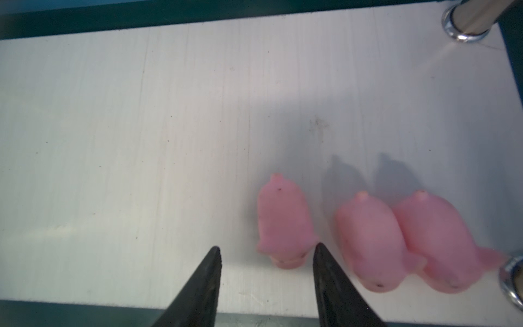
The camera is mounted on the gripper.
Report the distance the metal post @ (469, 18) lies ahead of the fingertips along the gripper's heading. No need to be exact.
Approximately 3 in
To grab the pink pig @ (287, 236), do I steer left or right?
Right
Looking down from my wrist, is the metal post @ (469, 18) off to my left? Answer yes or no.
No
